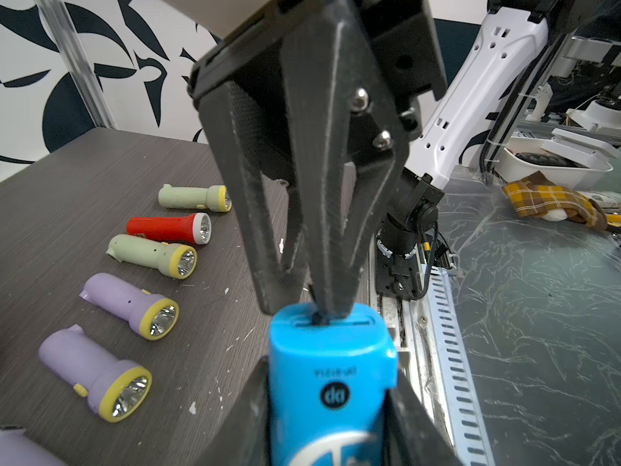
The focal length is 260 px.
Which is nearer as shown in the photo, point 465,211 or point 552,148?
point 465,211

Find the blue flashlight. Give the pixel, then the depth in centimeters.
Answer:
[329,363], 6.8 centimeters

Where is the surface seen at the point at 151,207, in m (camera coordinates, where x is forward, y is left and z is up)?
(0.503, 0.297, 0.046)

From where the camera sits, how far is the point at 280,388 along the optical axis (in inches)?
2.80

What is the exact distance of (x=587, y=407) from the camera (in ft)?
1.02

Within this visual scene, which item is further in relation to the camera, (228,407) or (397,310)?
(397,310)

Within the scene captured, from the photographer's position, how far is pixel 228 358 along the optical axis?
32.7 cm

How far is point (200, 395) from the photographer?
0.30 metres

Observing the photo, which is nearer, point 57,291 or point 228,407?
point 228,407

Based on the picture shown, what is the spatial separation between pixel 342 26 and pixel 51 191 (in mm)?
672

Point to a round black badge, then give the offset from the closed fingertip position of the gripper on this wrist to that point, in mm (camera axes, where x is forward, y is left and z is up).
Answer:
(335, 395), offset (-28, -2, 8)

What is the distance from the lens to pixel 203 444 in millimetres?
272

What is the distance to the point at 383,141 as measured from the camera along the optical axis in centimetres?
10.3

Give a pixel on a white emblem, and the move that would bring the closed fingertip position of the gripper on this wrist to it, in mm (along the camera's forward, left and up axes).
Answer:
(330, 447), offset (-26, -1, -6)

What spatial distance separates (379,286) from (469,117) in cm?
25.0

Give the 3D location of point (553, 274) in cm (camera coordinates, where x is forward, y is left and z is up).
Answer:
(44.7, -43.4, -7.0)

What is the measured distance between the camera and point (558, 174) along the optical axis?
22.56 inches

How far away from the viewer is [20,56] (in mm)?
549

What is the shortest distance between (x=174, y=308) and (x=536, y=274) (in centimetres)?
58.2

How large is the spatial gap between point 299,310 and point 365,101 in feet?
0.23
